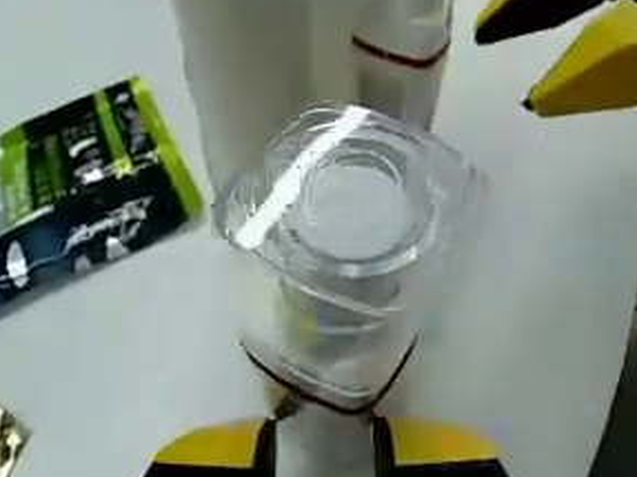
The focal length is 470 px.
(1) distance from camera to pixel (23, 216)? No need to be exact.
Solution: 20 cm, roughly.
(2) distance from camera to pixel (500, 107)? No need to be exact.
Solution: 25 cm, roughly.
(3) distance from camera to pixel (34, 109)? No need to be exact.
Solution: 25 cm, roughly.
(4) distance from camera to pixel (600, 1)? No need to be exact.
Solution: 13 cm, roughly.
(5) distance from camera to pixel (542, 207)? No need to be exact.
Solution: 21 cm, roughly.
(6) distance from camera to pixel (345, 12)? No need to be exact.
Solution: 14 cm, roughly.
